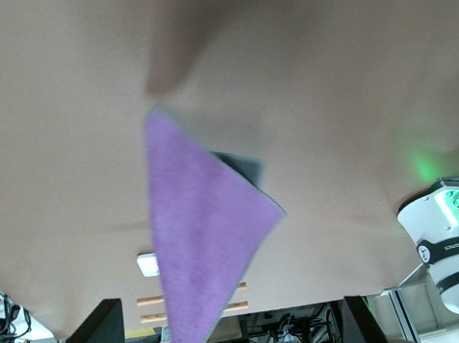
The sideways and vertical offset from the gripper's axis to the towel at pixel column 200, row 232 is 48 mm left and 36 mm down.
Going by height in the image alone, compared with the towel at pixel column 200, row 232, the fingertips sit lower.
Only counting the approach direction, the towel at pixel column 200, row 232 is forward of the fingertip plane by 222 mm.
